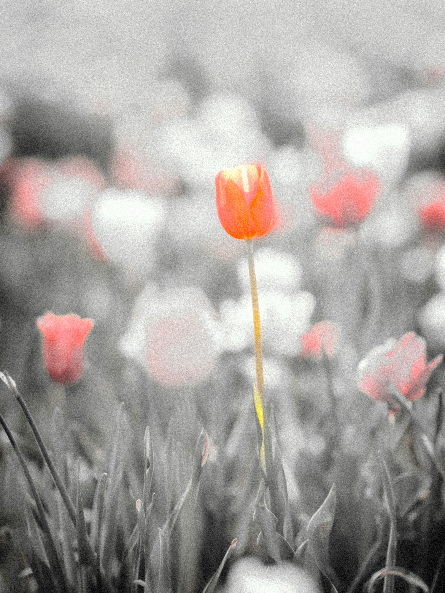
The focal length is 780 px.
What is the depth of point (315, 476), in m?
0.817
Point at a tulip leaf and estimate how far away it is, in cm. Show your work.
Location: (80, 523)
Endpoints: (78, 458), (83, 565)
Span in the image = √((83 - 78)² + (565 - 458)²) = 107 px
Physical span ≈ 8.8 cm
Distance = focal length · physical span / span in the image = 780 · 8.8 / 107 = 64.1 cm
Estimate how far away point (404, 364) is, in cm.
69.3
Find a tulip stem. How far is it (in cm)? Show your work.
Location: (256, 322)
Endpoints: (249, 239), (264, 412)
Span in the image = √((264 - 249)² + (412 - 239)²) = 174 px
Physical span ≈ 14.4 cm
Distance = focal length · physical span / span in the image = 780 · 14.4 / 174 = 64.6 cm
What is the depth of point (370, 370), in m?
0.694
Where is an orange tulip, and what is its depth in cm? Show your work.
Location: (245, 201)
Endpoints: (239, 166), (251, 238)
Span in the image = √((251 - 239)² + (238 - 166)²) = 73 px
Physical span ≈ 6.1 cm
Distance = focal length · physical span / span in the image = 780 · 6.1 / 73 = 65.2 cm
